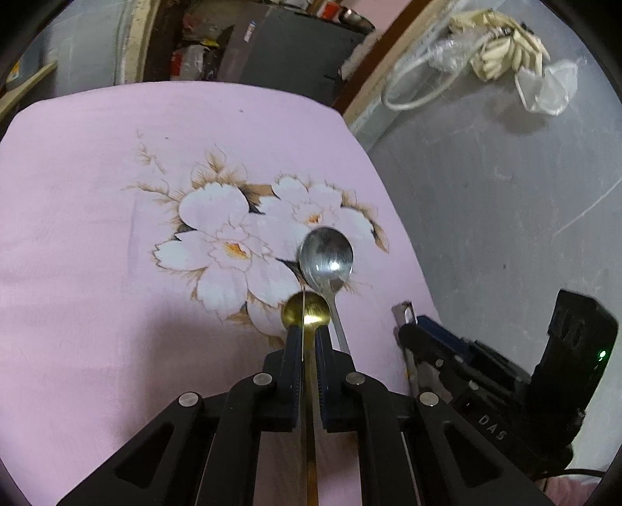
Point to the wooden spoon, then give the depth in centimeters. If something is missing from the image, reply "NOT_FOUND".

NOT_FOUND

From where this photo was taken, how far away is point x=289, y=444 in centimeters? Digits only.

10.3

